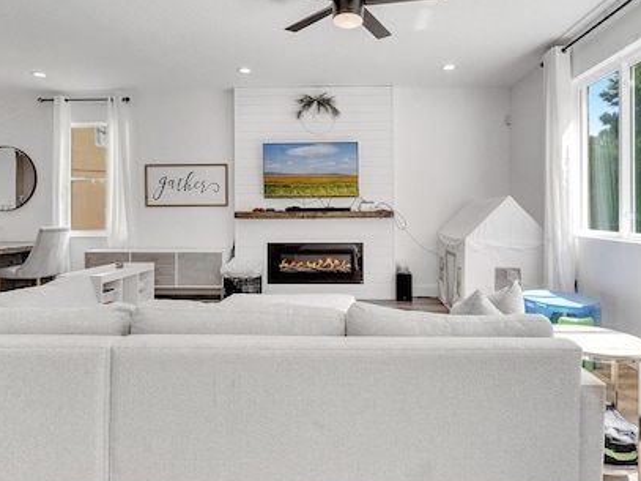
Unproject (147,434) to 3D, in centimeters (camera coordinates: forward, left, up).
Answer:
(151, 55, -62)

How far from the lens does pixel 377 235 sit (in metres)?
5.21

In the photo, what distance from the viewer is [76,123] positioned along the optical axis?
5.73 m

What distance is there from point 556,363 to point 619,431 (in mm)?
667

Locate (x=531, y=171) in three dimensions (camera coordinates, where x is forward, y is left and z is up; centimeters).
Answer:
(453, -231, 76)

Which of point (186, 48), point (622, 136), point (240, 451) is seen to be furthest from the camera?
point (186, 48)

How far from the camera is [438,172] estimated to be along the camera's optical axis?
5.28 meters

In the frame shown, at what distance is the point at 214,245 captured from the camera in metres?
5.65

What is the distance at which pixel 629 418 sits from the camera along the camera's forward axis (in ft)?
7.39

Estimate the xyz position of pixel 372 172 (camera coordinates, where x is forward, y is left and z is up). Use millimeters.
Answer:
(5193, -648, 833)

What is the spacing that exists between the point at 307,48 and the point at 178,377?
3259 mm

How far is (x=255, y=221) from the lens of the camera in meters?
5.33

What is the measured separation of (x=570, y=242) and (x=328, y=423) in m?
3.08

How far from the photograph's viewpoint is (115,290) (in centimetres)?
442

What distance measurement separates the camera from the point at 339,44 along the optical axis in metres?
3.77

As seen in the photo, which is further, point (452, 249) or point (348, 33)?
point (452, 249)

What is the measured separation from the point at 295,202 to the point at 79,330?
379 cm

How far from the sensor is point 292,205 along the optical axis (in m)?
5.30

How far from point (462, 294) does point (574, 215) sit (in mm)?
1207

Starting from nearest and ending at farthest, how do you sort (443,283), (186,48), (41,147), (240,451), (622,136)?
(240,451), (622,136), (186,48), (443,283), (41,147)

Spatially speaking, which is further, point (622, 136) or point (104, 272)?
point (104, 272)

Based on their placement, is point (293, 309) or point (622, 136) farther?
point (622, 136)

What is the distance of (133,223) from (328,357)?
4906 millimetres
